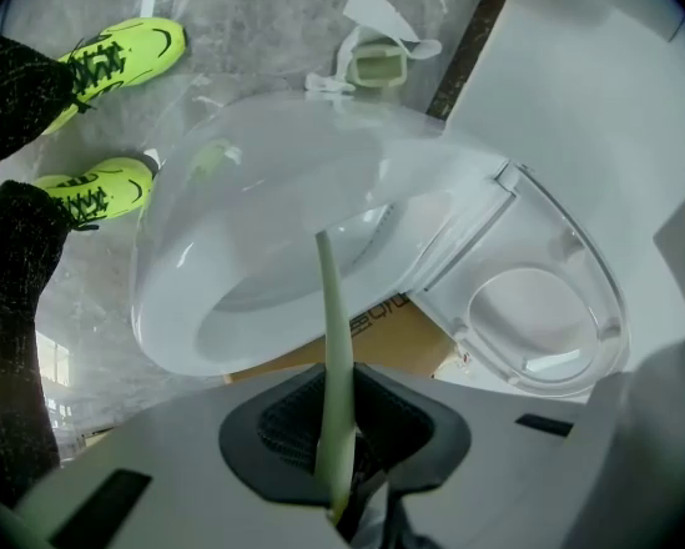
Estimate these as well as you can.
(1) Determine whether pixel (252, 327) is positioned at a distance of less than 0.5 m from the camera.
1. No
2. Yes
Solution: 2
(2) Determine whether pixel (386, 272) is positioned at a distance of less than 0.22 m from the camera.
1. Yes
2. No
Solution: 2
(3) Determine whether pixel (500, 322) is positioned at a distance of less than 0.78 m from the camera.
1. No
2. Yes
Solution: 2
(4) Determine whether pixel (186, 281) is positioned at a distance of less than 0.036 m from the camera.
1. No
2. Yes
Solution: 1
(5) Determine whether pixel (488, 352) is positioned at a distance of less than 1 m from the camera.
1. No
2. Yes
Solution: 2
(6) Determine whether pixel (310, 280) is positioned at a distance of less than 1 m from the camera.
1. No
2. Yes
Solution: 2
